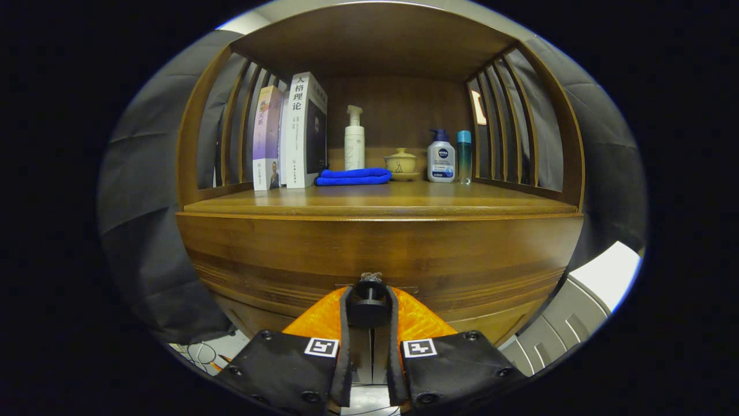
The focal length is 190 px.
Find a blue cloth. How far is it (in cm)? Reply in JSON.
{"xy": [360, 177], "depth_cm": 33.2}
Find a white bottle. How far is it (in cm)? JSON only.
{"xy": [355, 130], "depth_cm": 35.6}
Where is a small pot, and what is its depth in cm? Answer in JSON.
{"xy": [399, 162], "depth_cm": 38.3}
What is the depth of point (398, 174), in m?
0.388
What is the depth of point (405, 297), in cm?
12.3
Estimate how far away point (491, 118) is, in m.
0.323
